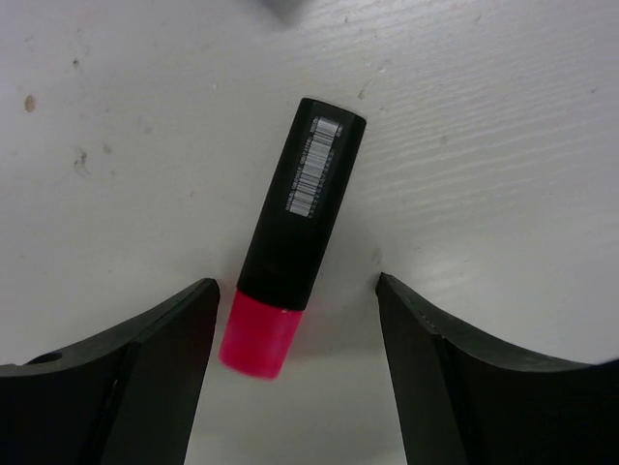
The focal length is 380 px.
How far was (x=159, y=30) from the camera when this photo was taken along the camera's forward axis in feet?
0.44

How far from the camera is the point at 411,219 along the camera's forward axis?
145 millimetres

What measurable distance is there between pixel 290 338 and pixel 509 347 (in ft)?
0.28

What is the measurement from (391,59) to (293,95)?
0.117 ft

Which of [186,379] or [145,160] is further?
[145,160]

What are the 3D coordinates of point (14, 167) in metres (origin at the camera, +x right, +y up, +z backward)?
(-0.117, 0.027, -0.149)

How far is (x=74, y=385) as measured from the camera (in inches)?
2.37

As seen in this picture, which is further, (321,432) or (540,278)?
(321,432)

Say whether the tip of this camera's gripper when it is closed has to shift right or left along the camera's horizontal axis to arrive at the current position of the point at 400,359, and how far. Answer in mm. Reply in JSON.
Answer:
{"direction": "right", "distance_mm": 32}

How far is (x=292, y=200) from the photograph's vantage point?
5.15 inches

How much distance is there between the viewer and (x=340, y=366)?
0.16m

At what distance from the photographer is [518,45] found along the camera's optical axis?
0.13 m

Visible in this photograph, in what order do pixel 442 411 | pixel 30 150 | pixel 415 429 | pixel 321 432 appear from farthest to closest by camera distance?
pixel 321 432, pixel 30 150, pixel 415 429, pixel 442 411

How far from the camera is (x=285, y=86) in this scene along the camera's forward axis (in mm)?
135

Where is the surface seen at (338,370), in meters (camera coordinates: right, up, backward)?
(0.011, -0.058, -0.163)

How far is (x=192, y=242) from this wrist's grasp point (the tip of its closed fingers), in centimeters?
4.5

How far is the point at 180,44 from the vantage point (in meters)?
0.13

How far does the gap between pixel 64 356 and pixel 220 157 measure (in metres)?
0.09

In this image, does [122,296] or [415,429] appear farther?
[122,296]

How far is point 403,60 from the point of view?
5.14 inches

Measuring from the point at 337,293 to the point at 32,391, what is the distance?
0.11 m

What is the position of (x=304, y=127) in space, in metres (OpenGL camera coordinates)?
(-0.002, 0.036, -0.126)

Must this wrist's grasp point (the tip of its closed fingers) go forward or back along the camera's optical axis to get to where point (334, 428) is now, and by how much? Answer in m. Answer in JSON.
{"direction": "forward", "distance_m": 0.022}

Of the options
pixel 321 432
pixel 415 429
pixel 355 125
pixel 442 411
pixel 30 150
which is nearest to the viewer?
pixel 442 411

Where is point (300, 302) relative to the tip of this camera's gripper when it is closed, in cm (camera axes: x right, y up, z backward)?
(0.1, -0.5, 0.9)

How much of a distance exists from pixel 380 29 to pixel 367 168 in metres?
0.05

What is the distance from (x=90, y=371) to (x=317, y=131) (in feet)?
0.30
